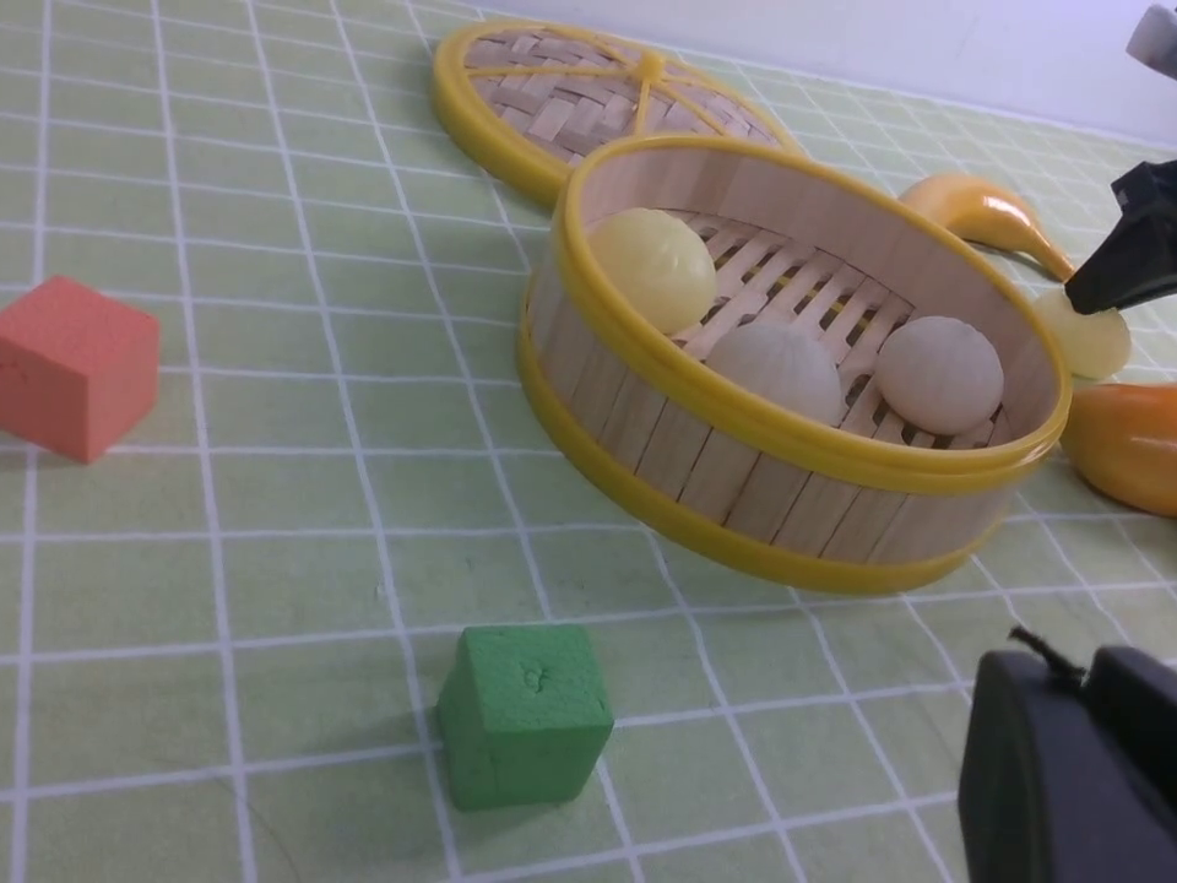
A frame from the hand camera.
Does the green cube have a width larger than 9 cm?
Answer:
No.
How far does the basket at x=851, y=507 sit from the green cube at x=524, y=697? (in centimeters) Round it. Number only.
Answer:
15
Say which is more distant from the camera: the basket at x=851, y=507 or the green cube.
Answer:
basket
